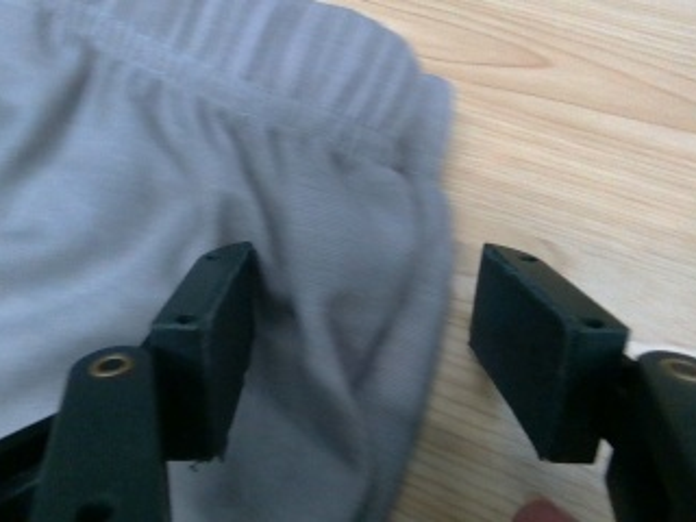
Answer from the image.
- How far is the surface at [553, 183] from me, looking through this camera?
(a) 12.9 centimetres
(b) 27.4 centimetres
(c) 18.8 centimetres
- (a) 12.9 centimetres
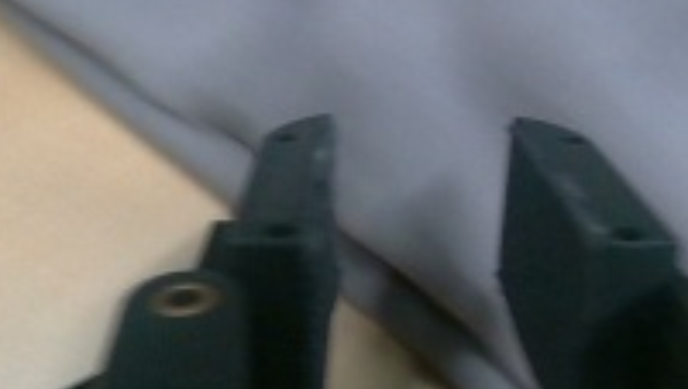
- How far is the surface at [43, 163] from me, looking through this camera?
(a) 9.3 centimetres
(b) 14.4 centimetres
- (b) 14.4 centimetres
